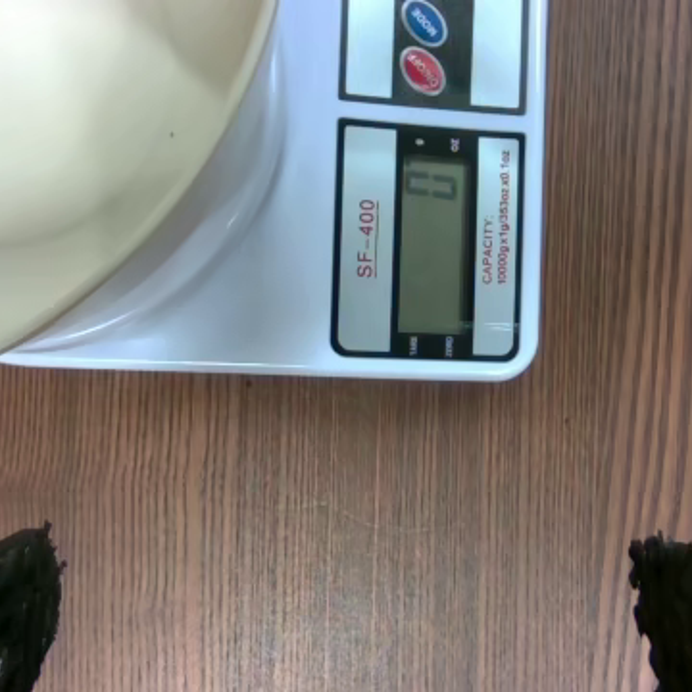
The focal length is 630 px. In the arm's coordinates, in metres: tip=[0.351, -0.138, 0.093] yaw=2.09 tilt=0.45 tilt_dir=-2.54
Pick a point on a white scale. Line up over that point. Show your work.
White scale: pixel (350, 247)
Where the gripper would land: (371, 452)
Offset right in the picture ≈ -0.007 m
Offset up in the picture ≈ 0.062 m
Picture right, in the arm's axes = (cos(yaw), sin(yaw)) = (cos(2.09), sin(2.09)) = (-0.496, 0.868)
Picture up, in the arm's axes = (-sin(yaw), cos(yaw)) = (-0.868, -0.496)
Move = offset right × picture right + offset up × picture up = -0.007 × (-0.496, 0.868) + 0.062 × (-0.868, -0.496) = (-0.050, -0.037) m
New position = tip + move = (0.351, -0.138) + (-0.050, -0.037) = (0.301, -0.175) m
Length of the move = √((-0.050)² + (-0.037)²) = 0.062 m
Already lined up (within 0.02 m)? 0.062 ≥ 0.02, so no
